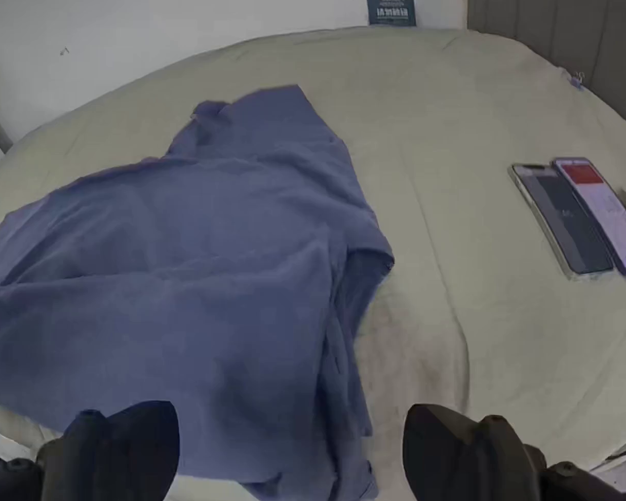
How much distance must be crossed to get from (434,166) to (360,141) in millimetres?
87

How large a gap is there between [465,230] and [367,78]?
1.096 feet

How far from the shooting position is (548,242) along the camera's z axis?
0.701ft

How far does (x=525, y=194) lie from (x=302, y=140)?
0.246 m

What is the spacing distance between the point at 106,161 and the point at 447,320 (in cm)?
52.8

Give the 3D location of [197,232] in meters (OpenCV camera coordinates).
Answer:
(-0.116, -0.020, 0.281)

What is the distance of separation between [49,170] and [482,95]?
0.857 meters

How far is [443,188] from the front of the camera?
262 mm

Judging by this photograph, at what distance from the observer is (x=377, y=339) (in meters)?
0.185

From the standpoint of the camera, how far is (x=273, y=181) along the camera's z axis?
294 millimetres

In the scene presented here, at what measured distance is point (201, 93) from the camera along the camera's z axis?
1.643 ft

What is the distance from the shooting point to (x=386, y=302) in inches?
7.89

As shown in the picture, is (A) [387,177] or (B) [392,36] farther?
(B) [392,36]

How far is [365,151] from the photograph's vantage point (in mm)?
305

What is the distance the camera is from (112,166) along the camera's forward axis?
379mm

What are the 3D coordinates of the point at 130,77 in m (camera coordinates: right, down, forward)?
(-0.725, -0.730, 0.905)

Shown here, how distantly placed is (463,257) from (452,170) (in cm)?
11.1

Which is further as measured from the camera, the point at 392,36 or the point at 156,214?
the point at 392,36

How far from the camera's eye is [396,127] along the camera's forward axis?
0.329 meters

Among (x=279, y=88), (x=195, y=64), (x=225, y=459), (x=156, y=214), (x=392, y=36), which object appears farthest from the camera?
(x=195, y=64)

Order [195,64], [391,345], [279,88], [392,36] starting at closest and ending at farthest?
[391,345] < [279,88] < [392,36] < [195,64]

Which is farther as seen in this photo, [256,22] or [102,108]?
[256,22]

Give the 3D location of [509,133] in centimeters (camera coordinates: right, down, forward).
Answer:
(25.7, -15.6, 31.0)
